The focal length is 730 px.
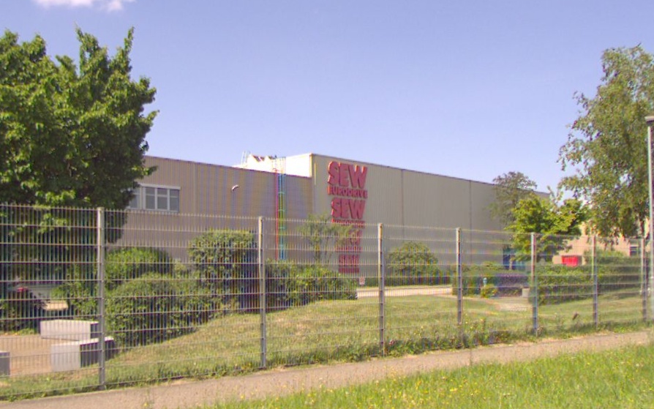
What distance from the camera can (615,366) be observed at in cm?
998

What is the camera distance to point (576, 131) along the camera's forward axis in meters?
27.3

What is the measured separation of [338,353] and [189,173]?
47.0 m

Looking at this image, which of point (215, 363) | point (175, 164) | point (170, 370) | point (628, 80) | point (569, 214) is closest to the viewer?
point (170, 370)

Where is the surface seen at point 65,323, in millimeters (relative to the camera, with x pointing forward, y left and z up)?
(18196, 6864, -2999)

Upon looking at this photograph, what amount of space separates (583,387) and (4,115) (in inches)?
578

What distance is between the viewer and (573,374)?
360 inches

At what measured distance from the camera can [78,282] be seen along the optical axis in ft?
62.2

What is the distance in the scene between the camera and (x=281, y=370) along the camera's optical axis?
9.90m

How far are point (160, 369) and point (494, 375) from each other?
4066mm

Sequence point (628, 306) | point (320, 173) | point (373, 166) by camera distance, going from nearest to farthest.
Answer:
point (628, 306)
point (320, 173)
point (373, 166)

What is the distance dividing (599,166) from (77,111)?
16852mm

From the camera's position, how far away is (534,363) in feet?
28.2

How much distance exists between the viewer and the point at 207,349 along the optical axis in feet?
36.2

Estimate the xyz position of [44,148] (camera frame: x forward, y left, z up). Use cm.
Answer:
(1801, 726, 140)

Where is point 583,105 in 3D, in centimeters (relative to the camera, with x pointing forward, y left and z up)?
(2656, -857, 319)

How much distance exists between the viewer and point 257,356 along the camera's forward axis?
10.3 metres

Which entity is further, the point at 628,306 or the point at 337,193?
the point at 337,193

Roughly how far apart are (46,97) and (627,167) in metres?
19.8

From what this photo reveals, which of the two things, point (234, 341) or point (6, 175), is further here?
point (6, 175)

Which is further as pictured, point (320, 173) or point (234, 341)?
point (320, 173)

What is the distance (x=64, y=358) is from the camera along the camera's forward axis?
11.8 meters

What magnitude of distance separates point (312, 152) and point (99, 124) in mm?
47636
